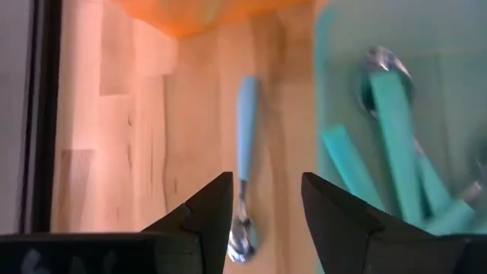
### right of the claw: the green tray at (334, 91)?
yes

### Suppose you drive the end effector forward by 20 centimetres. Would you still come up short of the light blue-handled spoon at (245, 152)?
no

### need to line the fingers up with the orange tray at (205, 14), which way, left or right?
Left, no doubt.

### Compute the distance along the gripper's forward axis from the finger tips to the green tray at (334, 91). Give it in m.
0.109 metres.

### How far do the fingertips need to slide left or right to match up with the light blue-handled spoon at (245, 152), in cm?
About 1.1 centimetres left, I think.

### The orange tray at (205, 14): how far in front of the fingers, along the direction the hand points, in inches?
6.3 inches or so.

